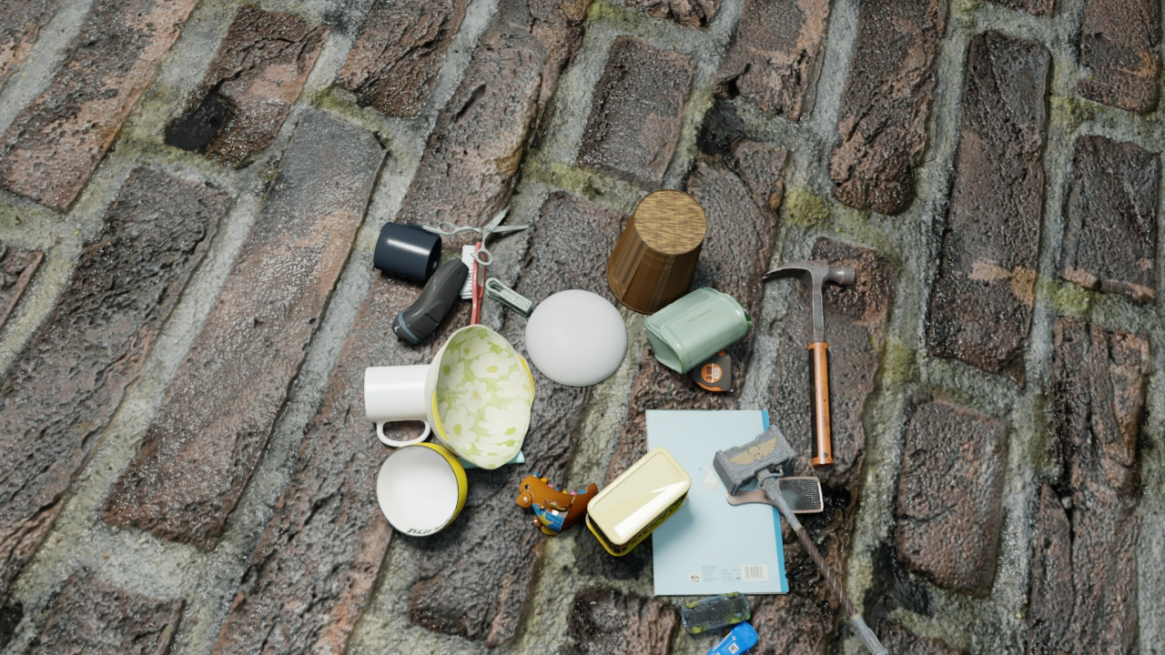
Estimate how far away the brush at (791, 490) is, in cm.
114.1
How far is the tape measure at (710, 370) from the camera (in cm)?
119.5
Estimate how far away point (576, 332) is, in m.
1.18
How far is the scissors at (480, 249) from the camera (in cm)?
122.5
